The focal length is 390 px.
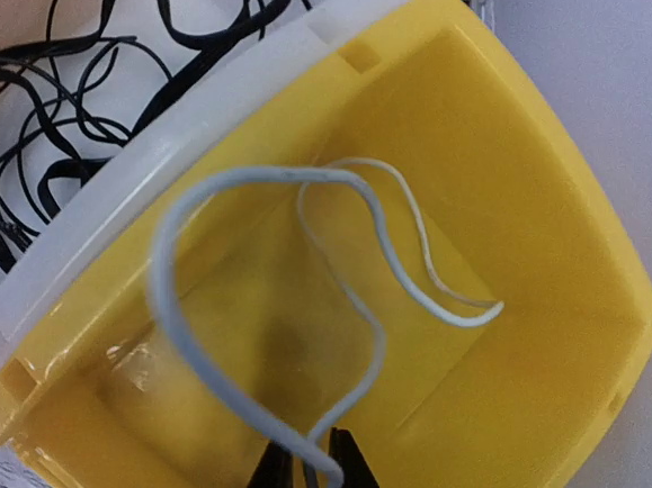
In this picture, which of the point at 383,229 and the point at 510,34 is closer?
the point at 383,229

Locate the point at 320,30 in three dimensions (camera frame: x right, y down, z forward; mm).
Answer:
(-1, -43, 70)

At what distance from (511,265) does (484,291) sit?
0.03 metres

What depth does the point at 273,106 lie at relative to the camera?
66mm

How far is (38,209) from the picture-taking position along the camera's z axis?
12.0 cm

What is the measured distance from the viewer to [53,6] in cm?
10.3

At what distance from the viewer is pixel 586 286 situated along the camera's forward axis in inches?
3.90

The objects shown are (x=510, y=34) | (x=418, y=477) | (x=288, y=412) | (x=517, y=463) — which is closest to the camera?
(x=517, y=463)

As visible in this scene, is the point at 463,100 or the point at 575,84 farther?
the point at 575,84

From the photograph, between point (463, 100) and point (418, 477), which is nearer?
point (463, 100)

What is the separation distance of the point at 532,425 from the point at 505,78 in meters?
0.10

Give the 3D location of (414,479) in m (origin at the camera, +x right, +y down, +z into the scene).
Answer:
(0.031, 0.080, 0.113)

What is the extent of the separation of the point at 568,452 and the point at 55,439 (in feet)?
0.48

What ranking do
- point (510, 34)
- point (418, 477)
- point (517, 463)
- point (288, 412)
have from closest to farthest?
point (517, 463) < point (418, 477) < point (288, 412) < point (510, 34)

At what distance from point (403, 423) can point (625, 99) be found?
0.16 metres

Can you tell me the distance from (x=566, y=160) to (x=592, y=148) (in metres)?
0.08

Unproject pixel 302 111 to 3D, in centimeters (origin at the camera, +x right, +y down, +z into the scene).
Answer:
(-0.4, -2.4, 6.7)

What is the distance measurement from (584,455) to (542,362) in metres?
0.04

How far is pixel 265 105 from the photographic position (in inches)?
2.58

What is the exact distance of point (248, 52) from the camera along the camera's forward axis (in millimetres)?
67

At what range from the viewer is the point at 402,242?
0.15 m

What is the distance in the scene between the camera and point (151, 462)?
0.387ft

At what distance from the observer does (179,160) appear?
62mm
